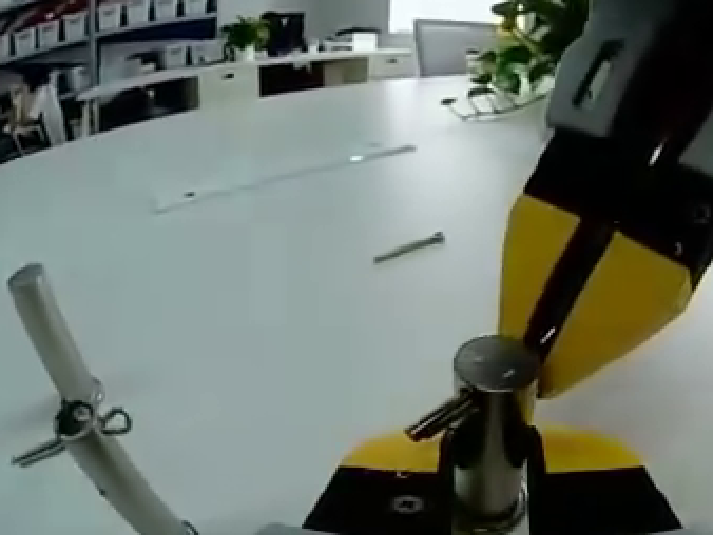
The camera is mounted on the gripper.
<question>Is the spot at x=205, y=34 less than 2000 mm out from the lens?</question>
<answer>no</answer>
<question>Which is nearer to the camera, would you say: the spot at x=595, y=314 or the spot at x=184, y=43?</question>
<answer>the spot at x=595, y=314</answer>
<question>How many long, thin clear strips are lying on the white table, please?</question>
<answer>Just one</answer>
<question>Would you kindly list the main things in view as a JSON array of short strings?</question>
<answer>["yellow and black gripper", "shiny metal cylinder", "pale rod with a metal pin through it", "small metal pin", "long clear strip", "white table", "green plants", "chair", "shelves with bins"]</answer>
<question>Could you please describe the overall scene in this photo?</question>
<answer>A gripper with yellow and black parts is working over a large white table, around a shiny metal cylinder with a small pin sticking out of its side. A pale rod with a metal pin through it stands at the left, and a small metal pin and a long, thin clear strip lie on the table. In the background there are shelves of bins, a white counter, a chair and green plants.</answer>
<question>Who's farther from the camera here, the spot at x=408, y=445 or the spot at x=233, y=60?</question>
<answer>the spot at x=233, y=60</answer>
<question>From where this photo was taken, how far away is the point at x=437, y=415?</question>
<answer>about 93 mm</answer>
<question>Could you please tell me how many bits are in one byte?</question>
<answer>Eight bits</answer>
